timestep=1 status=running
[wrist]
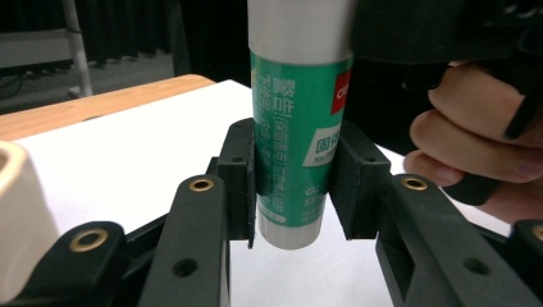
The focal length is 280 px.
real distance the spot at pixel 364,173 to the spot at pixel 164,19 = 272.6 centimeters.
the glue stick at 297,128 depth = 8.2 centimeters.
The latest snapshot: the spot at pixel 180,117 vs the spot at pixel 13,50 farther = The spot at pixel 13,50.
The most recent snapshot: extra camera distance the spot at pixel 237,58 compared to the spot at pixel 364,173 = 111.4 centimeters.
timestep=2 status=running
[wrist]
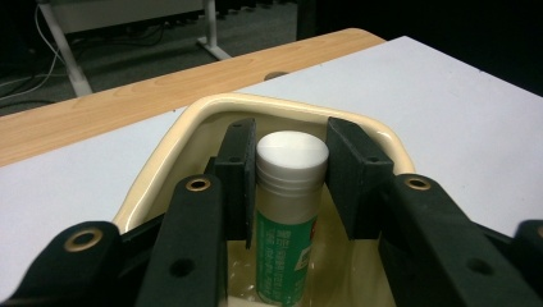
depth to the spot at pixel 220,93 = 33.8 centimeters.
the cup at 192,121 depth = 10.1 centimeters.
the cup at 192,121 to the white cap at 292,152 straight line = 3.8 centimeters.
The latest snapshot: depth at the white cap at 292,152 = 9.4 centimeters.
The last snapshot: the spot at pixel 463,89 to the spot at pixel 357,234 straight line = 36.4 centimeters.
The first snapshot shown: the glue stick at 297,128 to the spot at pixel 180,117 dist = 34.1 centimeters.
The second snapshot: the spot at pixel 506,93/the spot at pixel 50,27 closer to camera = The spot at pixel 506,93.
